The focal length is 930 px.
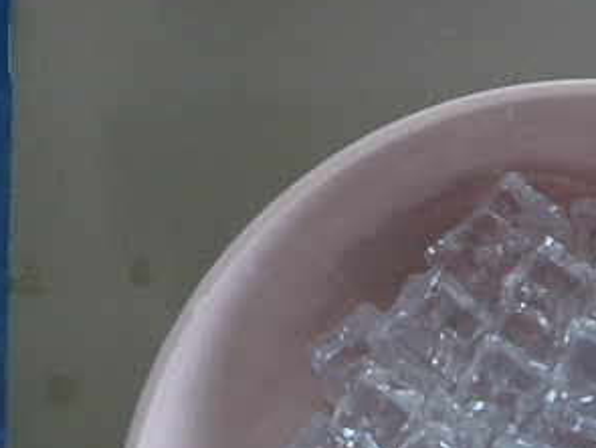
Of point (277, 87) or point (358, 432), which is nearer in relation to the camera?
point (358, 432)

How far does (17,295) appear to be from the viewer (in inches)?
12.43

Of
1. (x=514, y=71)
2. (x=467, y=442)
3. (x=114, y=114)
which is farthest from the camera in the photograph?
(x=114, y=114)

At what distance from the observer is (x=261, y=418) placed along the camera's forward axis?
261 mm

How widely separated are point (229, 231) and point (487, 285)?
0.092m

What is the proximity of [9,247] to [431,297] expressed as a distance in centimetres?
14.3

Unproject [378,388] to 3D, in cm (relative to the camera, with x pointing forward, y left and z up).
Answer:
(24.6, -2.1, -4.2)

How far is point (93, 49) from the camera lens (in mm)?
311

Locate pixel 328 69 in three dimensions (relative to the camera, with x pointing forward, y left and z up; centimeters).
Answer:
(29.9, -1.0, 5.0)

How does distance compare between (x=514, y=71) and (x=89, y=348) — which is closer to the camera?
(x=514, y=71)

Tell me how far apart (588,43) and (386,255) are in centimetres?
10.0

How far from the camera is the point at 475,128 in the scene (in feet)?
0.671

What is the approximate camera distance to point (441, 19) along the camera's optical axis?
293 millimetres

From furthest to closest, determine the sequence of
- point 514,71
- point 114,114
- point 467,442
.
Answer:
point 114,114 → point 514,71 → point 467,442

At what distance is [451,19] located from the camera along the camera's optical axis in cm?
29.2

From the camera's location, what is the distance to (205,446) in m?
0.235

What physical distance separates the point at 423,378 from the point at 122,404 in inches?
4.28

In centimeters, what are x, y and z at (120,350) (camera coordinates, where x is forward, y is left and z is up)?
(31.1, 5.6, -3.9)

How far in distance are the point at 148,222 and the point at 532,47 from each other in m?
0.135

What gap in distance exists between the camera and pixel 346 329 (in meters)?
0.265

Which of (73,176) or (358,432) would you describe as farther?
(73,176)

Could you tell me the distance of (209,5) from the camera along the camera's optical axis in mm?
305

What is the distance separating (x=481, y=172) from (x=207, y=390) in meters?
0.085
